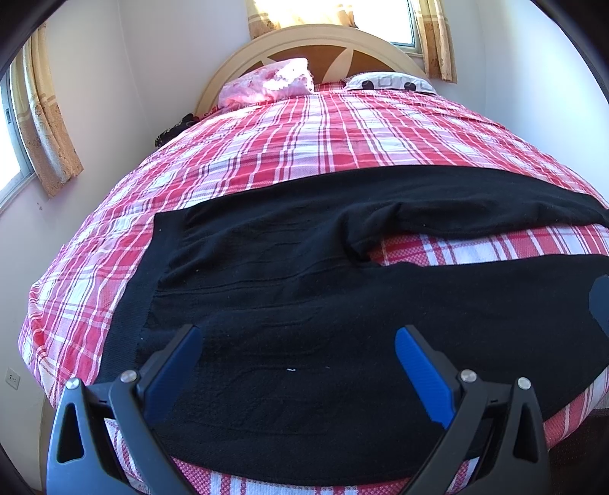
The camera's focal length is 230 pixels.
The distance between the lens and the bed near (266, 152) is 41 cm.
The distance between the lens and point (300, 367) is 14 cm.
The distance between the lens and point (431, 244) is 18 cm.
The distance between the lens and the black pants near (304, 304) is 17 cm.
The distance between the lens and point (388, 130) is 45 cm.
